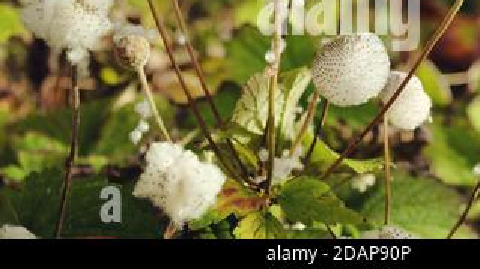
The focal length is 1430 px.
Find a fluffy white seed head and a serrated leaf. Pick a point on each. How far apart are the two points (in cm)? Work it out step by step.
Fluffy white seed head: pixel (69, 9), depth ≈ 30.0 cm
Serrated leaf: pixel (416, 206), depth ≈ 37.5 cm
Gap in the image plane ≈ 9.2 cm
Depth gap = 37.5 - 30.0 = 7.5 cm
Total distance = √(gap in the image plane² + depth gap²) = √(9.2² + 7.5²) = 11.9 cm
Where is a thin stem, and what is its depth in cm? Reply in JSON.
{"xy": [164, 33], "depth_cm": 31.8}
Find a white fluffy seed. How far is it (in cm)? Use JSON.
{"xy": [351, 69], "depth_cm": 29.9}
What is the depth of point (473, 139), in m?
0.432
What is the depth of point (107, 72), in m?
0.453
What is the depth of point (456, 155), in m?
0.427
